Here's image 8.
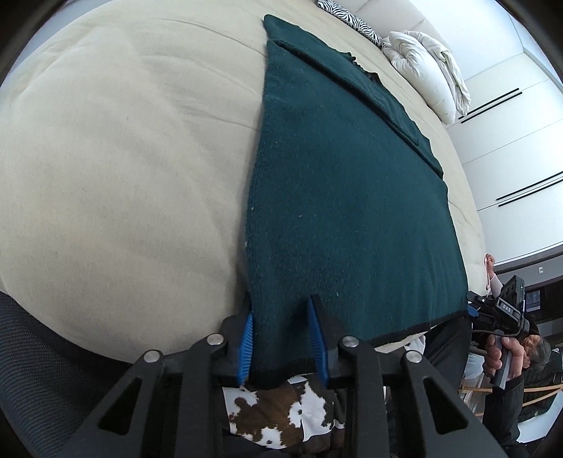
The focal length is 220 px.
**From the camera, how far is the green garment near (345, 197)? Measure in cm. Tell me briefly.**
The depth is 16.9 cm.

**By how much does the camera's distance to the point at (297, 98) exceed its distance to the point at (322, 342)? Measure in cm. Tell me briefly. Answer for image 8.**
I'd say 9.0 cm.

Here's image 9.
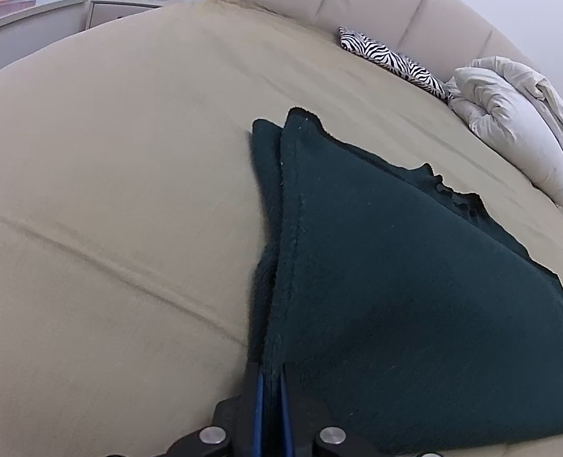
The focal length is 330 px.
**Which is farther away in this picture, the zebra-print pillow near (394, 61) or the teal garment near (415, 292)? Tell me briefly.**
It would be the zebra-print pillow.

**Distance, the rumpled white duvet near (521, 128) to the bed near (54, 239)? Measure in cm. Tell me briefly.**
It comes to 132.5 cm.

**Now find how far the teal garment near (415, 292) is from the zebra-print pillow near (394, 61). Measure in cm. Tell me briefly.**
Roughly 142.7 cm in a straight line.

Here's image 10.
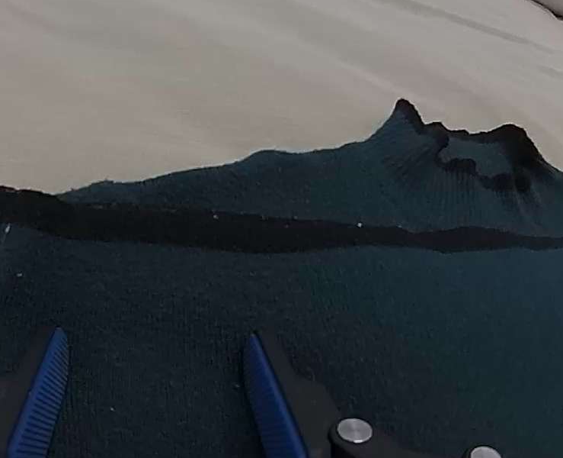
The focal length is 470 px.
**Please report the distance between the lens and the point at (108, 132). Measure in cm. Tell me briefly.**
It's about 18.5 cm away.

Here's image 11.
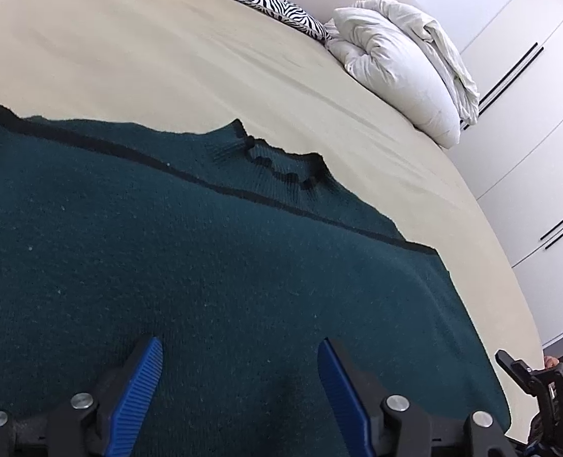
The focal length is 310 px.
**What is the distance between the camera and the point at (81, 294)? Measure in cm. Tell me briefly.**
Maybe 10.4 cm.

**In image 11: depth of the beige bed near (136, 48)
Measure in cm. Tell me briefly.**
I'd say 29.9 cm.

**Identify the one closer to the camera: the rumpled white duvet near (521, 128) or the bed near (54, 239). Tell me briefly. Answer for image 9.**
It looks like the bed is nearer.

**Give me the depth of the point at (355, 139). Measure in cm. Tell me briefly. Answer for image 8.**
Maybe 20.5 cm.

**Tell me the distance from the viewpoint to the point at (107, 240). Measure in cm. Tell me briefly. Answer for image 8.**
Roughly 7.8 cm from the viewpoint.

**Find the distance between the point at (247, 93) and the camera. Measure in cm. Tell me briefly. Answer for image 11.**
37.6 cm or so.

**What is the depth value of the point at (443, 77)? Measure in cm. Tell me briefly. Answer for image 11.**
It's about 101.1 cm away.

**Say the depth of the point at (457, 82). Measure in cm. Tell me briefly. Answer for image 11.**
I'd say 104.6 cm.

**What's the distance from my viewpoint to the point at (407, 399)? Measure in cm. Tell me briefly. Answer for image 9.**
It's about 13.9 cm away.

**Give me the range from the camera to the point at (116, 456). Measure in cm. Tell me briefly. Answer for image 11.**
Looks like 5.2 cm.

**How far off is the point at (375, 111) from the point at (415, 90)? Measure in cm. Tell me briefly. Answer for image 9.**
It's about 76.6 cm.

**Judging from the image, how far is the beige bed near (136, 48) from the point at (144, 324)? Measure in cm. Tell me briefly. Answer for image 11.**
Roughly 33.5 cm in a straight line.

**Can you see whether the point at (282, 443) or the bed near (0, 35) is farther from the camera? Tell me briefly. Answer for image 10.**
The bed near (0, 35).

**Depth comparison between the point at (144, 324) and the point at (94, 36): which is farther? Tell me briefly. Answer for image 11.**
I think the point at (94, 36).

